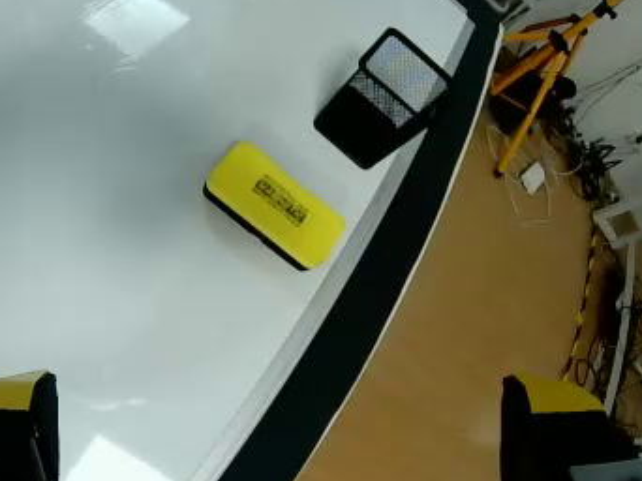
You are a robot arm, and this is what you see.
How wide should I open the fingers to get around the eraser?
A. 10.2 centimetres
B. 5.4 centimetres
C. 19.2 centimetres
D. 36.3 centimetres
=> B
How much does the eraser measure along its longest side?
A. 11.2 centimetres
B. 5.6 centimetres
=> A
